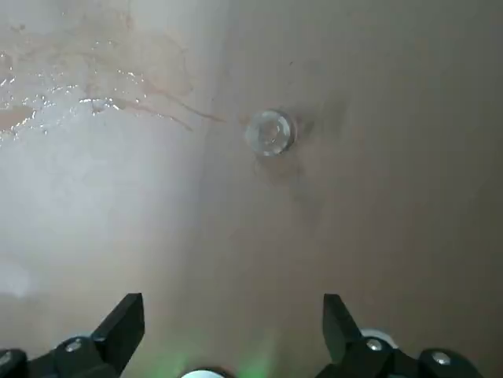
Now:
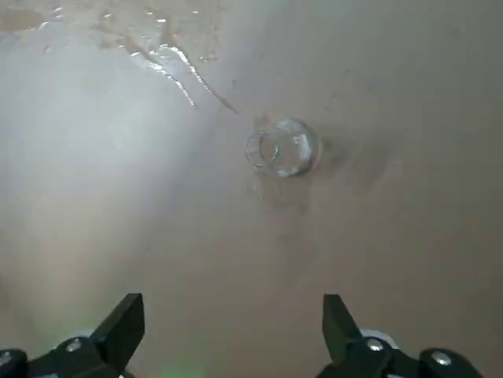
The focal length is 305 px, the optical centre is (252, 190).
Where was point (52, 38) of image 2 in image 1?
[46, 121]
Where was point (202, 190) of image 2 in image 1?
[219, 190]
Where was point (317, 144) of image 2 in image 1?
[291, 121]
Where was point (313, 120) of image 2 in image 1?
[282, 106]
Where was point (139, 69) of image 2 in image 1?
[133, 118]
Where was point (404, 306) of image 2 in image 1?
[396, 209]
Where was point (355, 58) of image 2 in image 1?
[293, 52]
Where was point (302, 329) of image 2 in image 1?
[335, 261]
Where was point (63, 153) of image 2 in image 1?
[89, 211]
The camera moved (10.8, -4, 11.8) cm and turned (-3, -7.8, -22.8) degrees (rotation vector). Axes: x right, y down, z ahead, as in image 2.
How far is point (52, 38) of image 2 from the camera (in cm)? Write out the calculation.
Match in image 1: (46, 121)
Lens distortion: small
With the camera's turn undone = (46, 121) rotated by (3, 7.8, 22.8) degrees = (140, 47)
Shift in x = 140 − 52 = 88 px
Pixels from centre = 140 − 252 = -112 px
Depth = (focal length × move right − pixels from centre × move ahead) / shift = (305 × 10.8 − (-112) × 11.8) / 88 = (3294 − (-1321.6)) / 88 = 4615.6 / 88 = 52.5 cm
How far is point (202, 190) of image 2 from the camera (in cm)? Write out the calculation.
Match in image 1: (219, 190)
Lens distortion: small
With the camera's turn undone = (219, 190) rotated by (3, 7.8, 22.8) degrees = (265, 170)
Shift in x = 265 − 202 = 63 px
Pixels from centre = 265 − 252 = 13 px
Depth = (focal length × move right − pixels from centre × move ahead) / shift = (305 × 10.8 − 13 × 11.8) / 63 = (3294 − 153.4) / 63 = 3140.6 / 63 = 49.9 cm
